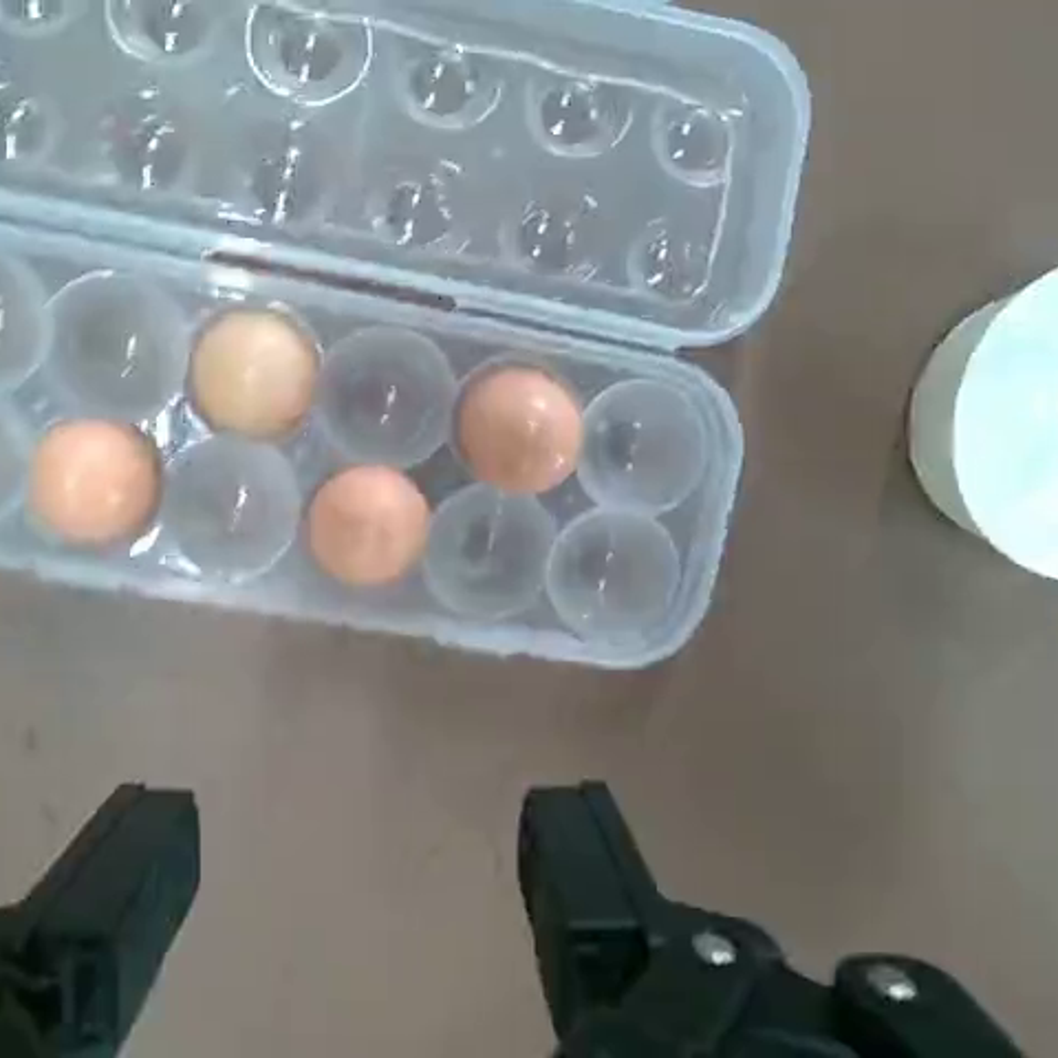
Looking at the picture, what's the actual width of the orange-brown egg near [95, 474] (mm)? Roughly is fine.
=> ~40 mm
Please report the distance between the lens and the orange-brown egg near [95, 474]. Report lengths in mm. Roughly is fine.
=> ~275 mm
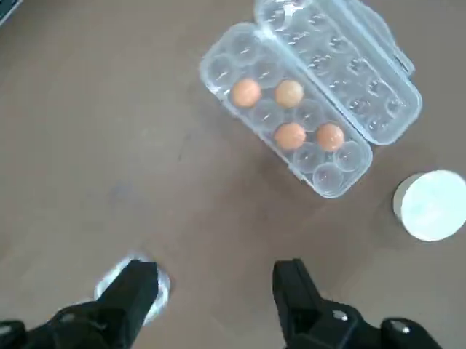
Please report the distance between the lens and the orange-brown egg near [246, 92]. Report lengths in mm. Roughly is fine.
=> ~405 mm
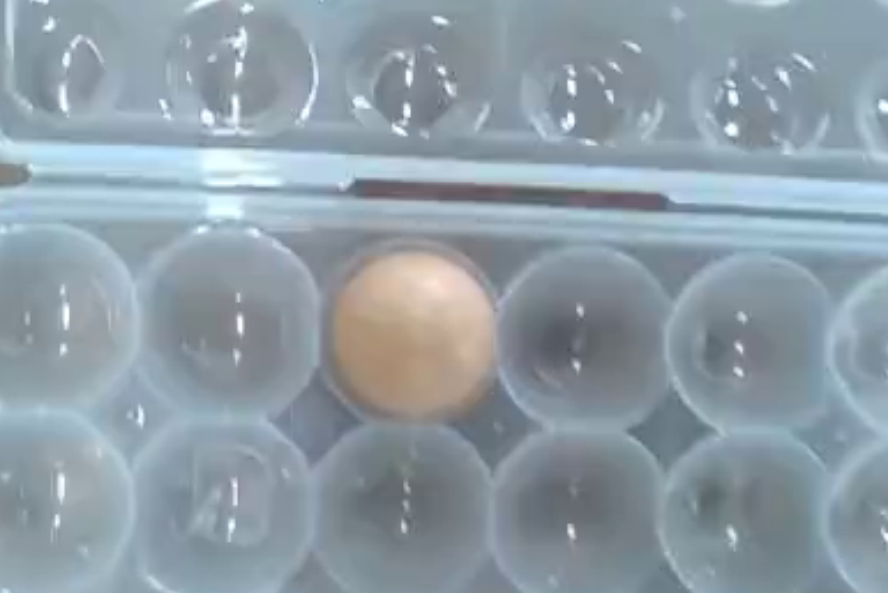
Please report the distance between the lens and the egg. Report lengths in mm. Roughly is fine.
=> ~219 mm
